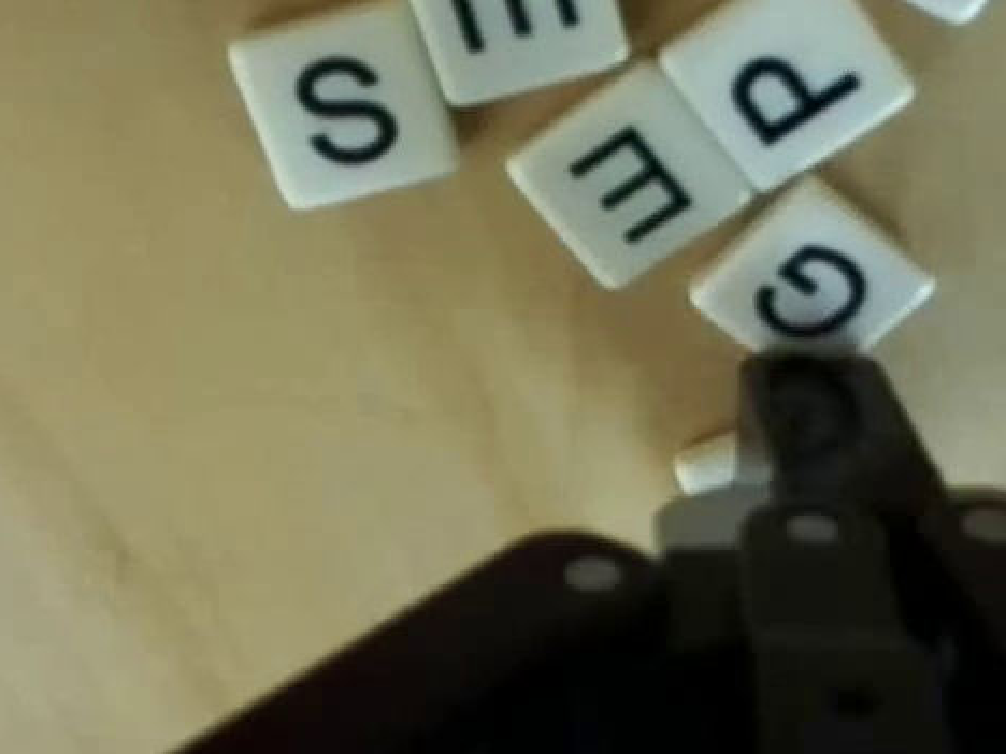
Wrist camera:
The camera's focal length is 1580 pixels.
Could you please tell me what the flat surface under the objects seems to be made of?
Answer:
Light-coloured wood
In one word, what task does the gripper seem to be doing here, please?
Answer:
Grasping
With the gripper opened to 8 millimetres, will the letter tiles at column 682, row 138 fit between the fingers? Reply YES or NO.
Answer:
NO
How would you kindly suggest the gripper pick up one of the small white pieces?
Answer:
Gently, by its opposite edges
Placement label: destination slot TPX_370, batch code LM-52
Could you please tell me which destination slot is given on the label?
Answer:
TPX_370
